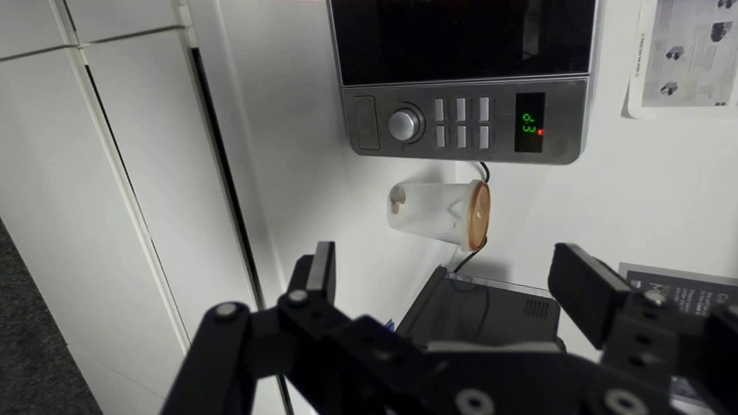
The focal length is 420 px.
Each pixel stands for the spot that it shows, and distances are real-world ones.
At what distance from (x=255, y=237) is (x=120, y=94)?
0.694 feet

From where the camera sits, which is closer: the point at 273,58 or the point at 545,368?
the point at 545,368

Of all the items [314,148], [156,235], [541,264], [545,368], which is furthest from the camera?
[541,264]

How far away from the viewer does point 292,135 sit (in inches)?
16.09

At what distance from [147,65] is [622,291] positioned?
0.43m

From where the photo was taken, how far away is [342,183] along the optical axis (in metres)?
0.49

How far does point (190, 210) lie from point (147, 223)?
102 millimetres

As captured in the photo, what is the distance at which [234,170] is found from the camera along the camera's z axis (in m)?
0.39

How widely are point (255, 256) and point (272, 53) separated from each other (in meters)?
0.19

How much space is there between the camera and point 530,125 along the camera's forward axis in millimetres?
365

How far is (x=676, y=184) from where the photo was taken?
68.3cm

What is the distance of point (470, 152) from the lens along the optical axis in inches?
15.78

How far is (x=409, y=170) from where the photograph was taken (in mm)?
645

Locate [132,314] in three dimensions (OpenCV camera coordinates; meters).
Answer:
(-0.370, 0.163, 0.656)

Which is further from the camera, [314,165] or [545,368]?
[314,165]

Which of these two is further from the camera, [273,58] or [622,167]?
[622,167]

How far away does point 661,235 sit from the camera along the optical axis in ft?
2.38

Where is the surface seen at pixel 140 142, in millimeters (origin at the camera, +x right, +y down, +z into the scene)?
(-249, -73, 458)

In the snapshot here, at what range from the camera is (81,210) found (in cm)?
59.2

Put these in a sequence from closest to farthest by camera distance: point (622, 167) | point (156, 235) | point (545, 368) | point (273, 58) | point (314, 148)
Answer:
1. point (545, 368)
2. point (273, 58)
3. point (314, 148)
4. point (156, 235)
5. point (622, 167)

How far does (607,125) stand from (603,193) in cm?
12.0

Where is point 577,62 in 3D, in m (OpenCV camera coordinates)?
(0.161, -0.114, 0.329)

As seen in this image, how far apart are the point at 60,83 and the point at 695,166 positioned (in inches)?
34.83
